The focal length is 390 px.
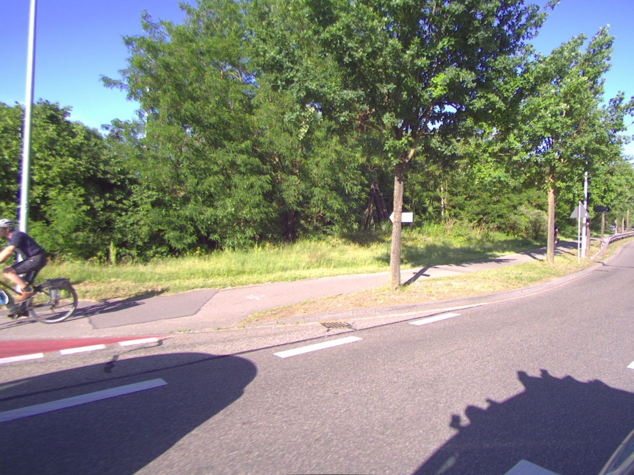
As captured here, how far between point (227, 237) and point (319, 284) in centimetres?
691

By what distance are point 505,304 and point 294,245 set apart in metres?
11.6

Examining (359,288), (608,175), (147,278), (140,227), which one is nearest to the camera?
(359,288)

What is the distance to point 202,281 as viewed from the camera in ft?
35.5

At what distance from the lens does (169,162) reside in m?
15.9

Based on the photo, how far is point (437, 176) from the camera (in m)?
32.5

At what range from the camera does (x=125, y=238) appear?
14.1m

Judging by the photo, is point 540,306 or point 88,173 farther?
point 88,173

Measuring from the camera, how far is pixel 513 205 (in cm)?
3544

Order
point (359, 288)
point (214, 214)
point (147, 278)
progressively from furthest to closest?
1. point (214, 214)
2. point (147, 278)
3. point (359, 288)

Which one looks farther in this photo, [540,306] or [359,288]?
[359,288]

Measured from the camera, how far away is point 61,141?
1397 cm

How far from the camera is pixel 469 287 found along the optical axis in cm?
983

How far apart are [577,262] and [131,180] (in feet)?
61.5

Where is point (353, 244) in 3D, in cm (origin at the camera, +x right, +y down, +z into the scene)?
(197, 38, 2119)

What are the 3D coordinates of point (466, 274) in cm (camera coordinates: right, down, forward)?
(471, 112, 1225)

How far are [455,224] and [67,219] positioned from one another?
25.9 m

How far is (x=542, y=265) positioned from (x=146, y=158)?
16.1 m

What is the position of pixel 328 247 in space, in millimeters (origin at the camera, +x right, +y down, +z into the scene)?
(532, 447, 18340)

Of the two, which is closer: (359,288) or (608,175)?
(359,288)

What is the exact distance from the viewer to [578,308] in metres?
7.93

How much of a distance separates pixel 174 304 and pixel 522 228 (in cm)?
3535

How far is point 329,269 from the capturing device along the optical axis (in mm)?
12876
